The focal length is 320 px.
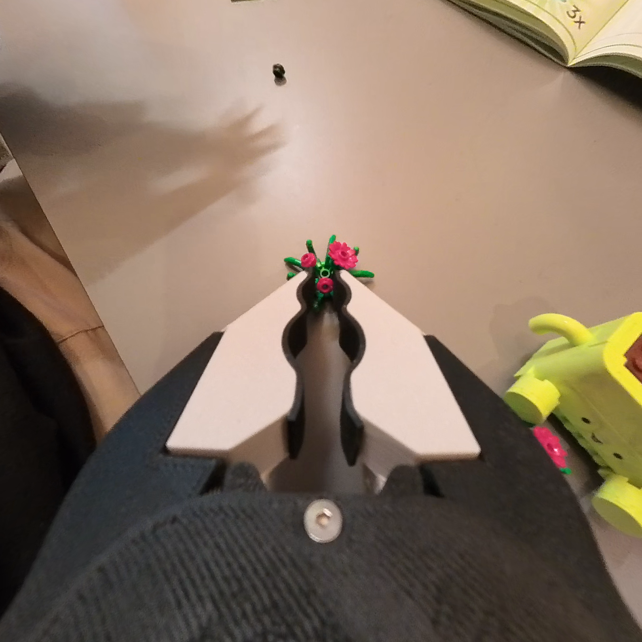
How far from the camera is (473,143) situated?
17.8cm

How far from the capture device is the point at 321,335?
159 mm

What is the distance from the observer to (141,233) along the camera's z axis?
173mm

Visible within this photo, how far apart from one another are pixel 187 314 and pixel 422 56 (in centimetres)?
21.4

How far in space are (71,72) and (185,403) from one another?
25.2 centimetres

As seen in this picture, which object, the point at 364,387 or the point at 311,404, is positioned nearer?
the point at 364,387

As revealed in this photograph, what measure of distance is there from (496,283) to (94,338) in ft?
0.757

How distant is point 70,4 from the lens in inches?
8.20

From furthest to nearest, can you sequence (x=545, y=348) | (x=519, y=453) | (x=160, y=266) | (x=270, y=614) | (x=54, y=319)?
(x=54, y=319), (x=160, y=266), (x=545, y=348), (x=519, y=453), (x=270, y=614)

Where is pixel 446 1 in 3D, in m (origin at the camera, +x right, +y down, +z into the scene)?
(0.085, -0.218, 0.200)

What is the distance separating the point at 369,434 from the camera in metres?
0.071

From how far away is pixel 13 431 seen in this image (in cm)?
13.5

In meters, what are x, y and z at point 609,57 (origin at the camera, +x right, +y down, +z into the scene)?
(0.166, -0.152, 0.170)

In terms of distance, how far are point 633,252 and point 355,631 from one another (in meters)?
0.213

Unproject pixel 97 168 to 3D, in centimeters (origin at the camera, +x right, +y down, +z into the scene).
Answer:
(-13.0, -9.0, 18.2)

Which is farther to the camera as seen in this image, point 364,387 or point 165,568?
point 364,387

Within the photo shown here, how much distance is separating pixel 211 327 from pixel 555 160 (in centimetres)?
21.2

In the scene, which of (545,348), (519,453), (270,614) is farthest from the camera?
(545,348)

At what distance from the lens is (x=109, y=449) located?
6.6 centimetres

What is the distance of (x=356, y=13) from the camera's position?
0.200 m

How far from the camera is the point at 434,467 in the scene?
0.063m

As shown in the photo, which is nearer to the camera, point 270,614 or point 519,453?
point 270,614

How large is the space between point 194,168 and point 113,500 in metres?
0.175
